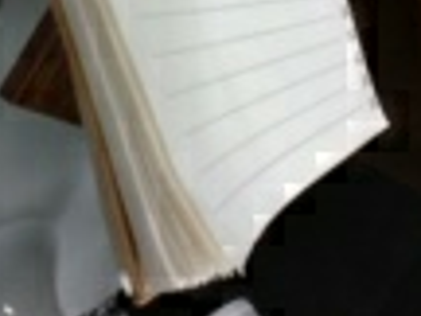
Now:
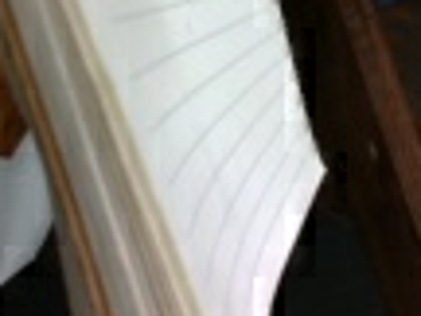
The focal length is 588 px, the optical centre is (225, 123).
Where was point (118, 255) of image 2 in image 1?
[110, 102]
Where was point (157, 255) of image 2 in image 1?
[136, 101]
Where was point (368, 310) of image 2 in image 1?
out of view
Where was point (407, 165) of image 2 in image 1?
out of view
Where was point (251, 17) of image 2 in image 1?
out of view
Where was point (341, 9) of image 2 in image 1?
out of view
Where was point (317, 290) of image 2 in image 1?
out of view
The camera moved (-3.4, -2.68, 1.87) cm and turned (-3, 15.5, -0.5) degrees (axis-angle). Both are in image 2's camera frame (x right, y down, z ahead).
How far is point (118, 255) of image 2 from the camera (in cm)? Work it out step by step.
Match in image 1: (110, 102)
Lens distortion: small
With the camera's turn undone = (110, 102) rotated by (3, -15.5, 0.5) degrees = (-69, 65)
Parallax in y = 65 - 255 = -190 px
Pixels from centre = 65 - 123 = -58 px
Depth = (focal length · move down - pixels from centre · move ahead) / parallax = (588 · (-2.68) - (-58) · 1.87) / (-190) = (-1575.84 - (-108.46)) / (-190) = -1467.38 / (-190) = 7.7 cm
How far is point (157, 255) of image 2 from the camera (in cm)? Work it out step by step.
Match in image 1: (136, 101)
Lens distortion: small
With the camera's turn undone = (136, 101) rotated by (3, -15.5, 0.5) degrees = (-38, 65)
Parallax in x = -38 - 157 = -195 px
Pixels from centre = -38 - 225 = -263 px
Depth = (focal length · move right - pixels from centre · move ahead) / parallax = (588 · (-3.4) - (-263) · 1.87) / (-195) = (-1999.2 - (-491.81)) / (-195) = -1507.39 / (-195) = 7.7 cm
